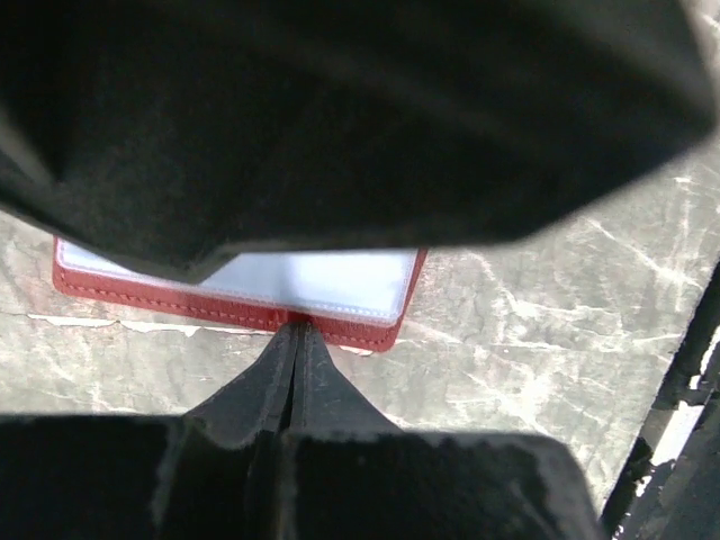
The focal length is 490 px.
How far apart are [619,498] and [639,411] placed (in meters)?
0.05

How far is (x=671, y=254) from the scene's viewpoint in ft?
0.54

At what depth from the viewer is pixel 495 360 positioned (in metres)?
0.17

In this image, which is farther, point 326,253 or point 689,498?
point 689,498

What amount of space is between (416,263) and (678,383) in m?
0.12

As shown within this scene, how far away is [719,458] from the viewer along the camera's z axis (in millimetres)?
205

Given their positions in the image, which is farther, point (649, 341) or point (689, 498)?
point (689, 498)

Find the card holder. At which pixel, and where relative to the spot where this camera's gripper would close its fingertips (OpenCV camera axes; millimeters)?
[183,295], offset (-34, -11, -9)

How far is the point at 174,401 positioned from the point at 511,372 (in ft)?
0.38

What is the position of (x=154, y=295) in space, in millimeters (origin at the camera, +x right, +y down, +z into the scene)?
(-61, 7, 139)

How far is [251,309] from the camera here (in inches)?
5.63

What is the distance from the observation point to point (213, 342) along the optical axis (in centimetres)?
15.2

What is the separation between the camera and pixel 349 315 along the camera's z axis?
148 millimetres

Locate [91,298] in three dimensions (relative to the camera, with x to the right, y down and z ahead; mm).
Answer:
(-80, 9, 138)

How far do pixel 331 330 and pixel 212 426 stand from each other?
8.3 centimetres

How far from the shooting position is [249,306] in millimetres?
142

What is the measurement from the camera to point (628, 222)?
0.520 ft

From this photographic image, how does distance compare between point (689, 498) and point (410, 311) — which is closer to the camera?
point (410, 311)
